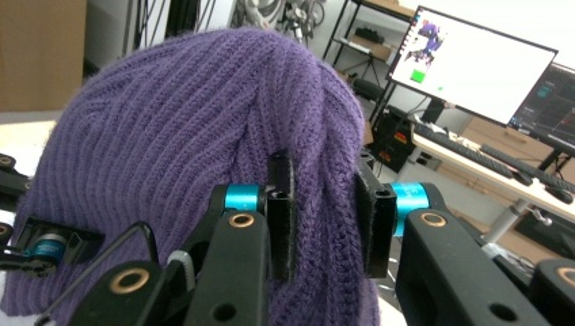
Input: Find the distance between the beanie at pixel column 323, row 218 and the camera. Report lengths in m. Digits only.
Output: 0.09
Input: please estimate depth for the point at column 21, row 93
Report lengths in m. Digits only.
Output: 1.52
Input: Guess how far the monitor at pixel column 475, row 64 is from the lens. Report lengths in m. Digits only.
Output: 1.36
